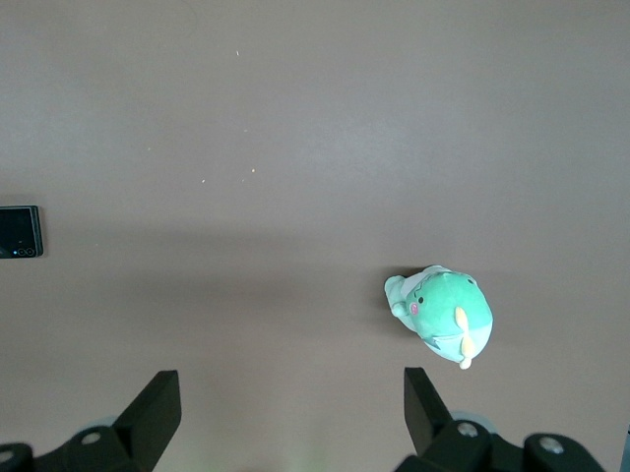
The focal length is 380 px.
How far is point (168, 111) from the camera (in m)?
0.59
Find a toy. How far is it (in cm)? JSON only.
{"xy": [440, 304], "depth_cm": 46.3}
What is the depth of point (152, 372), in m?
0.66
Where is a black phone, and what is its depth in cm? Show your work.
Location: (21, 231)
Edges: (21, 206), (21, 258)
Size in pixels = 258 − 206 = 52 px
Physical size ≈ 8.4 cm
Distance = focal length × physical size / size in pixels = 380 × 8.4 / 52 = 61.4 cm
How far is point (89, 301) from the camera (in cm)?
63.5
